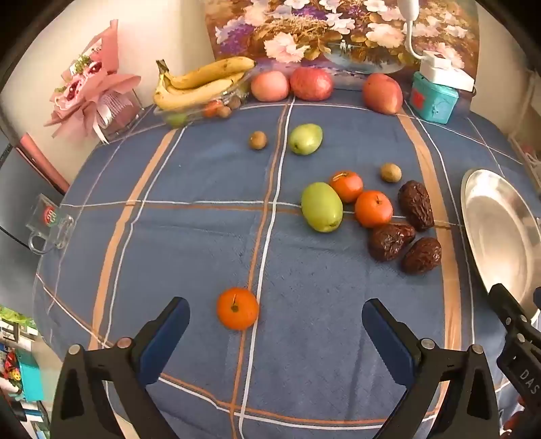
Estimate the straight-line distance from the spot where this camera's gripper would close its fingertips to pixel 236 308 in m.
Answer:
0.048

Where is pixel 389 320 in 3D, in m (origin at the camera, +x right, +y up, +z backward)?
(0.050, -0.036, -0.074)

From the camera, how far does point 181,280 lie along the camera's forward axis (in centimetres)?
20.5

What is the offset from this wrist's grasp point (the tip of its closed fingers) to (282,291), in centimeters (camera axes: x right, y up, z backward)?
(0.8, -1.5, -5.6)

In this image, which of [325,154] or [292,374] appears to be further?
[325,154]

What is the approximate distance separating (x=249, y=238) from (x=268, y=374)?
0.441 ft

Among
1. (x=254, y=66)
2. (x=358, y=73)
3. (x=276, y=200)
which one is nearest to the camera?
(x=276, y=200)

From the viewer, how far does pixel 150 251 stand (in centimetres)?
22.6

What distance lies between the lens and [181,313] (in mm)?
90

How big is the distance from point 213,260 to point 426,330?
22.8 cm

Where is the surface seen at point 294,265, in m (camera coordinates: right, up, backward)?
(0.020, -0.027, -0.195)

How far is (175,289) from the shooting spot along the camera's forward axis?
0.201m

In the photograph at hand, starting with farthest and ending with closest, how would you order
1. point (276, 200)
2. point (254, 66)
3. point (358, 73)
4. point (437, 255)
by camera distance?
point (358, 73) > point (254, 66) > point (276, 200) > point (437, 255)

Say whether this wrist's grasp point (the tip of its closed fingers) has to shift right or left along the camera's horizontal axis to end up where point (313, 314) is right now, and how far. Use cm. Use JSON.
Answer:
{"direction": "right", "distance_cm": 3.6}

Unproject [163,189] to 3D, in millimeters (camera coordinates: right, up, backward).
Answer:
(-161, 70, -269)

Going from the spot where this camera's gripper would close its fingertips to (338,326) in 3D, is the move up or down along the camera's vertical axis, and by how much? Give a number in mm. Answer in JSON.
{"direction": "down", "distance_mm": 44}

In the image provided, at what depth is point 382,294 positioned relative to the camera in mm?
169

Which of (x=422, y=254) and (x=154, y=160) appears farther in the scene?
(x=154, y=160)

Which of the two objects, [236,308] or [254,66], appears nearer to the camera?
[236,308]

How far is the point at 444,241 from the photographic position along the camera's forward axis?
0.579ft

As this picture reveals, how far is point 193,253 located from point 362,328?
0.612 feet

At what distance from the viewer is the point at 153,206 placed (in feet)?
0.848

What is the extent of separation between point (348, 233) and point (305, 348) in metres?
0.119

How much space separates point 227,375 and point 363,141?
32.4cm

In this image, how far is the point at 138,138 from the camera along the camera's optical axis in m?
0.373

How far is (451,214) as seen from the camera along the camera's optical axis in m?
0.187

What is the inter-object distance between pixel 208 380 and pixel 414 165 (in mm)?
347
